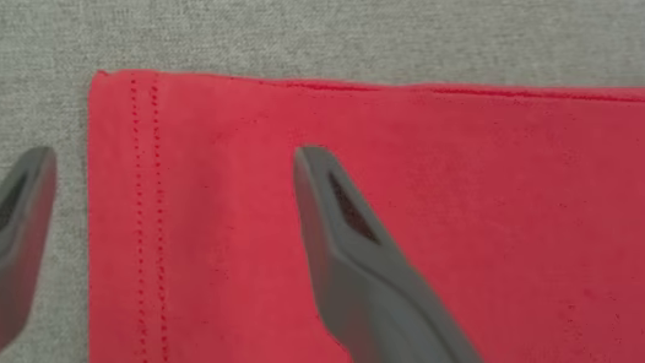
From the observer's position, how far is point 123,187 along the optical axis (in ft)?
0.44

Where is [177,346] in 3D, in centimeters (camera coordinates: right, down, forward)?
(-3.2, 3.6, 13.2)

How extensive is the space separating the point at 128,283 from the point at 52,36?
2.57 inches

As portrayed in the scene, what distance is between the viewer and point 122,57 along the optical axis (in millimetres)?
143

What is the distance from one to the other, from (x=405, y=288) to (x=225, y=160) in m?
0.07

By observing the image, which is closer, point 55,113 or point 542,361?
point 55,113

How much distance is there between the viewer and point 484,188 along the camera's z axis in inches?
6.54

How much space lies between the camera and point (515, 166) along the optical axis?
6.71 inches

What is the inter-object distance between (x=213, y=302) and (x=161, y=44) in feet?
0.21

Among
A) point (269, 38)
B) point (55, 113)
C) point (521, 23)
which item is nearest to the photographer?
point (55, 113)

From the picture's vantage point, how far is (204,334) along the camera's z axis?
0.441 feet

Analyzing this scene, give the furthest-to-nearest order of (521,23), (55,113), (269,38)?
1. (521,23)
2. (269,38)
3. (55,113)

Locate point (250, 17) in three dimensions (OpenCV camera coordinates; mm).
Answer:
(-19, -44, 157)

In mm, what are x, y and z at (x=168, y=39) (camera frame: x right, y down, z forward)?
(-39, -36, 148)

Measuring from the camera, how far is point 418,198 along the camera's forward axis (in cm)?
15.9

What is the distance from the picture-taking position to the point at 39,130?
0.13m

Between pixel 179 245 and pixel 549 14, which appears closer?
pixel 179 245

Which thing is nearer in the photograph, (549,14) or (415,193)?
(415,193)

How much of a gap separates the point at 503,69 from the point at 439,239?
0.05 meters

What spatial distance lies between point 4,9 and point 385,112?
10.3 cm

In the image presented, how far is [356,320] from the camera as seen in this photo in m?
0.08

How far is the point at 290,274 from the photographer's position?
0.14 meters

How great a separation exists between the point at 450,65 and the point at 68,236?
0.11m
